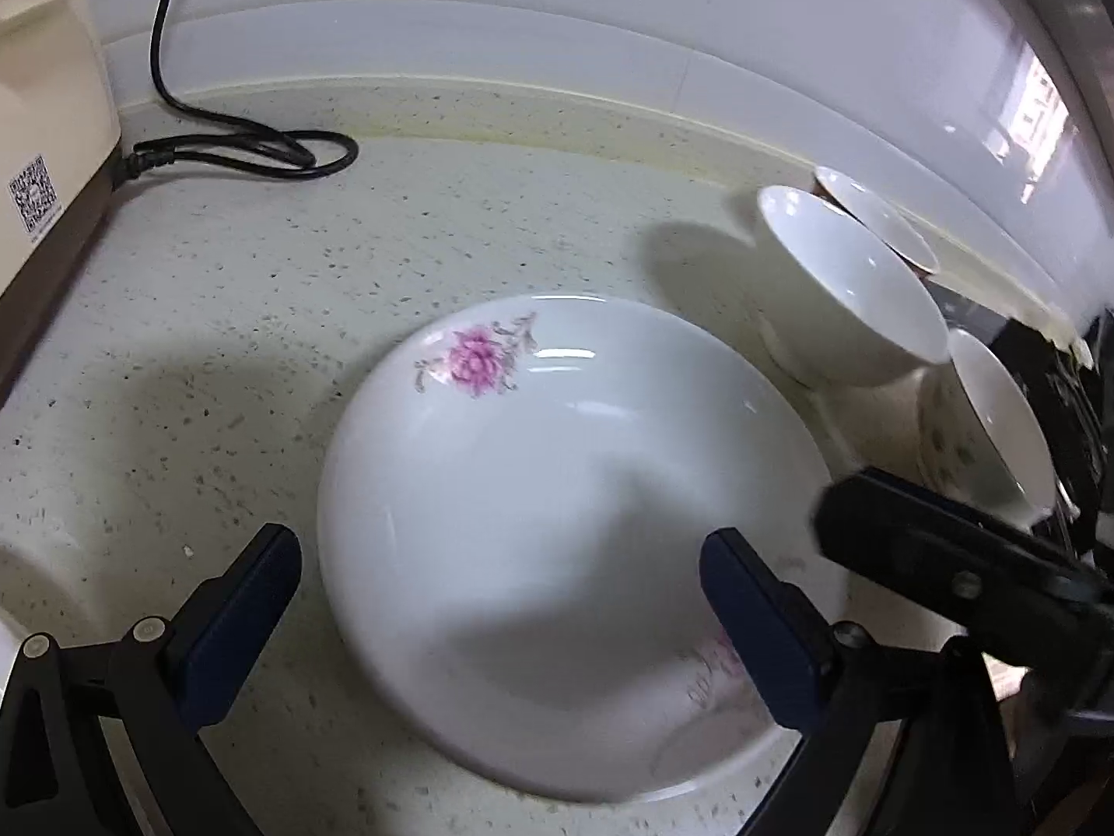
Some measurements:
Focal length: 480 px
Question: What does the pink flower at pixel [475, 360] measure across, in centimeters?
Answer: 1.8 centimeters

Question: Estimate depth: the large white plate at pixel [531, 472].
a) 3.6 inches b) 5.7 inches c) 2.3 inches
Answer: b

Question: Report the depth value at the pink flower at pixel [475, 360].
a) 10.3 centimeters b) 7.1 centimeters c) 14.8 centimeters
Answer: c

